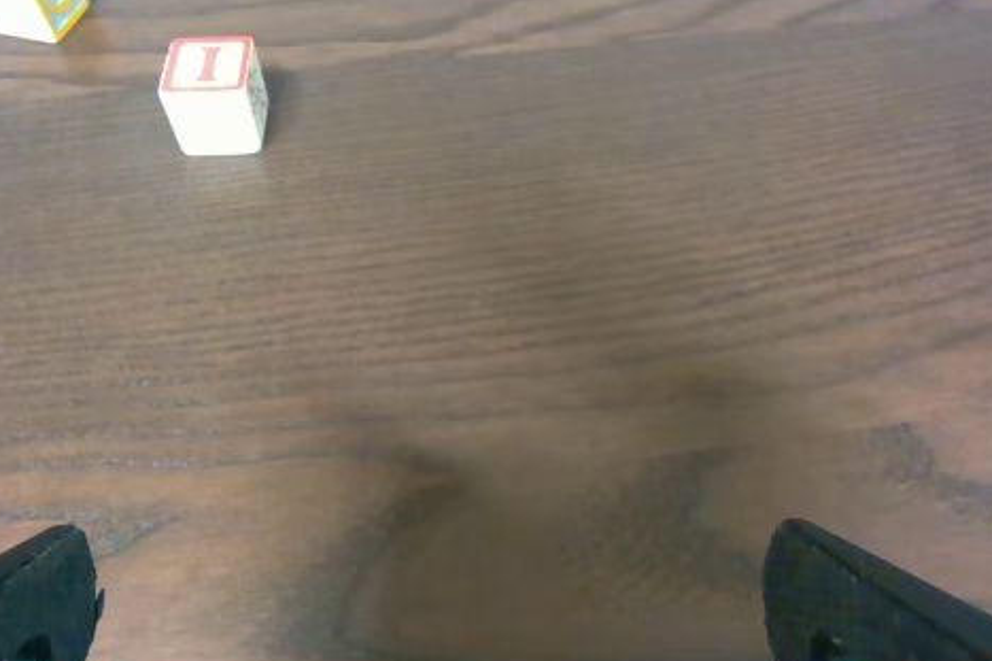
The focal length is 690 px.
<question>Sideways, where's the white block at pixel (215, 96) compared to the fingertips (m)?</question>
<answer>Left by 0.070 m</answer>
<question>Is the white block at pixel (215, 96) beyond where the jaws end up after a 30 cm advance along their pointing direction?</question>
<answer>No</answer>
